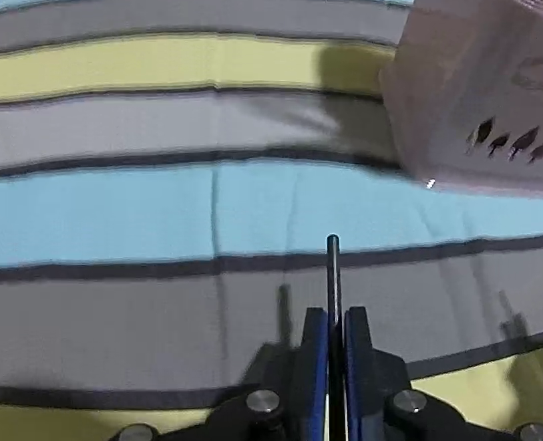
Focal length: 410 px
Point <95, 119> sits 193 millimetres from the camera.
From the camera's viewpoint, the farther of point <507, 340> and point <155, 25> is point <155, 25>.
The depth of point <384, 142> is 206 millimetres.
Point <127, 400> is at a depth of 133 millimetres.
The vector from point <384, 142> to point <127, 400> has a length of 170 millimetres.
From the viewpoint of this photo, point <268, 238> is 171 millimetres away.
Point <268, 238> lies at a distance from point <75, 302> of about 84 millimetres.
Point <95, 119> lies at a distance from point <155, 25> of about 86 millimetres.
